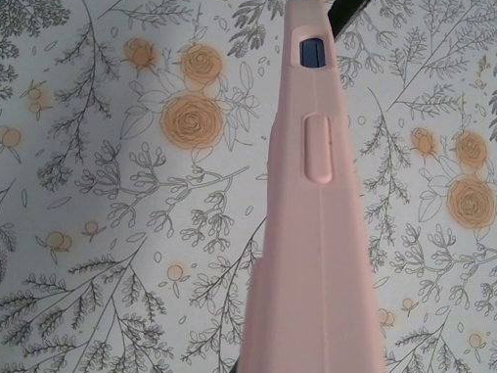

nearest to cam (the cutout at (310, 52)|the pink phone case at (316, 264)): the pink phone case
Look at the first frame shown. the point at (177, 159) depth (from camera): 273 mm
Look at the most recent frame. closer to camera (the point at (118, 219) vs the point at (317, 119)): the point at (317, 119)
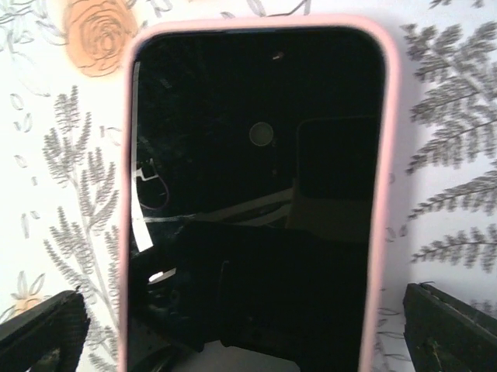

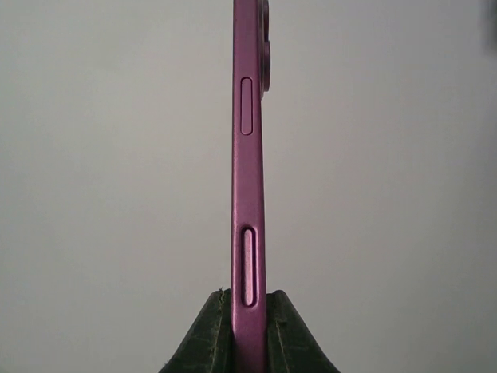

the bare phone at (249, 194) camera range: 82 mm
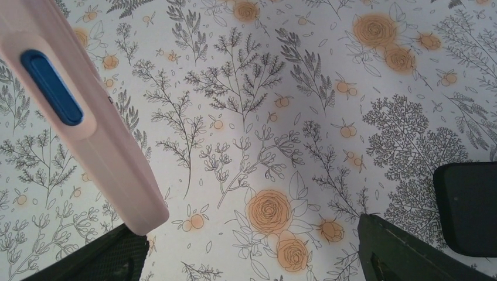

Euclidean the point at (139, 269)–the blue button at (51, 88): 67 mm
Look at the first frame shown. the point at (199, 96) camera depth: 284 mm
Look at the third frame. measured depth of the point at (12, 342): 614 mm
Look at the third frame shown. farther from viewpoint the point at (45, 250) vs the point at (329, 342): the point at (45, 250)
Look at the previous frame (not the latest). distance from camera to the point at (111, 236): 545 mm
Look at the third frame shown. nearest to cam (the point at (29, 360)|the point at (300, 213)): the point at (300, 213)
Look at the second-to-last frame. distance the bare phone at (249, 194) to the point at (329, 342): 476 mm
